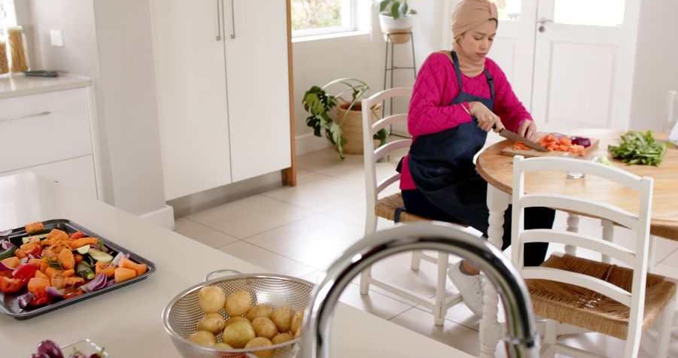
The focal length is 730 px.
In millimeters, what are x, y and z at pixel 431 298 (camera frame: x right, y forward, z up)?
(399, 3164, -515)

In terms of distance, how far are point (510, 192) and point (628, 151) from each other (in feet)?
1.96

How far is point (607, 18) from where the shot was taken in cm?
490

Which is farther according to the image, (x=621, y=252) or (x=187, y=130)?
(x=187, y=130)

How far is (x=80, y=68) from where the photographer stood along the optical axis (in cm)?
359

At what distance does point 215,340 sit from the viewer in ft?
3.76

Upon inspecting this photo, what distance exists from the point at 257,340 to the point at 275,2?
3437 mm

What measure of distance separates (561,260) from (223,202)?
96.2 inches

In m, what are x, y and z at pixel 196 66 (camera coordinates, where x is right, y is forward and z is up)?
(-0.77, 3.96, 0.61)

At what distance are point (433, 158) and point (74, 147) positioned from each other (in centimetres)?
175

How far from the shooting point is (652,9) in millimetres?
4305

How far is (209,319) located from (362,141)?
14.4ft

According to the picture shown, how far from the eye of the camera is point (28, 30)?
380 centimetres

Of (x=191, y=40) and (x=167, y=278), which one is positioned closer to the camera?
(x=167, y=278)

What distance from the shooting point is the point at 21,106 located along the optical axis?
3282 mm

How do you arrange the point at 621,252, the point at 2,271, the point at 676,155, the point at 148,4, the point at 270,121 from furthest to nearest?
the point at 270,121
the point at 148,4
the point at 676,155
the point at 621,252
the point at 2,271

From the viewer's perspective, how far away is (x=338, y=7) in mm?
5701

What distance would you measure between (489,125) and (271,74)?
1.93m

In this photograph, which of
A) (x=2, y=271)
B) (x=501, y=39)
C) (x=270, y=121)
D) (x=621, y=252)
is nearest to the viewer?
(x=2, y=271)

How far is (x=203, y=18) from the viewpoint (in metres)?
3.93

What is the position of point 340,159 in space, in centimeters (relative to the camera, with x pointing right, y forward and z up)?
(1, 534, 15)

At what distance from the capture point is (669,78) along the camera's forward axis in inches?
172
